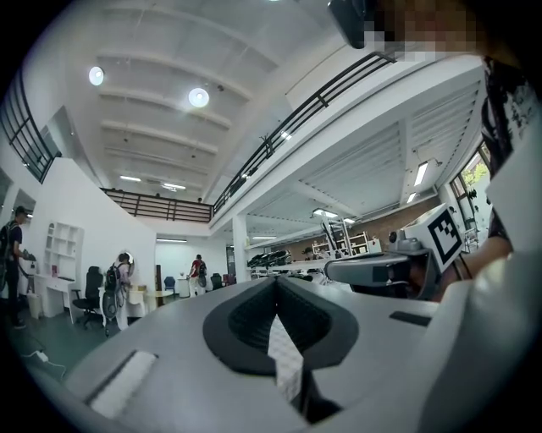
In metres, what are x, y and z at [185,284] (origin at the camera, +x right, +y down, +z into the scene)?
(-3.354, 2.666, 4.009)

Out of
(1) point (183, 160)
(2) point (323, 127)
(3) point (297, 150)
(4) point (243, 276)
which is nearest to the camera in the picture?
(2) point (323, 127)

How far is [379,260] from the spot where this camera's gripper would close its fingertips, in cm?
11.6

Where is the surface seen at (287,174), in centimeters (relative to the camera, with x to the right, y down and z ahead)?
(21.9, -59.7, 181.7)

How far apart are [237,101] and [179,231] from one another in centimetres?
501.6

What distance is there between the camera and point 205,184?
20.812ft

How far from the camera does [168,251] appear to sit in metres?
4.151

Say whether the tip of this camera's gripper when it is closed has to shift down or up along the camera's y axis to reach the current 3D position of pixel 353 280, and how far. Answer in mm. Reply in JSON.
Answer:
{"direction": "down", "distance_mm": 27}

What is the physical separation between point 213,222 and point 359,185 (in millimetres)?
4552

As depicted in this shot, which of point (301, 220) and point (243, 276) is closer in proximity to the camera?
point (243, 276)

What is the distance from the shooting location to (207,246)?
5.261 metres

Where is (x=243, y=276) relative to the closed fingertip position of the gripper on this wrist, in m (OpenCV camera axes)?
(-0.620, 1.232, 2.409)

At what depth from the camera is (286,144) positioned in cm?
173.4

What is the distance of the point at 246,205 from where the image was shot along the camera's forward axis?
2.622 metres

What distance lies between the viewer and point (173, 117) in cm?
322.3

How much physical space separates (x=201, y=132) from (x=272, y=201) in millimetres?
4212

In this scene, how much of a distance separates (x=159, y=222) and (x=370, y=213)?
8526mm

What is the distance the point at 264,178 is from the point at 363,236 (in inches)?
221.66

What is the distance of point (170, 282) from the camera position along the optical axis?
3.737 meters

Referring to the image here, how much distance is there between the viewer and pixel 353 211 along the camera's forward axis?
4.584 m

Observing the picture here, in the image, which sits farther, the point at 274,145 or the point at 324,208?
the point at 324,208

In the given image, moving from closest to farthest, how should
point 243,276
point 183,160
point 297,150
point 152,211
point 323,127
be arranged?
point 323,127
point 297,150
point 243,276
point 152,211
point 183,160

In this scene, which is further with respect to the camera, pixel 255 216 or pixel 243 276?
pixel 255 216

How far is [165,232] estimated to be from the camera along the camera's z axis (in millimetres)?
3639

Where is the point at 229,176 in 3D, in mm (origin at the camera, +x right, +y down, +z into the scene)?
(-1980, -1822, 5664)

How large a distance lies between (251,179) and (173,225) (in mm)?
3593

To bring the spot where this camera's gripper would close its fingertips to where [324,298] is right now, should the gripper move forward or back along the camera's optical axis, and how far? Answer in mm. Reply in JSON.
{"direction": "back", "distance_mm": 42}
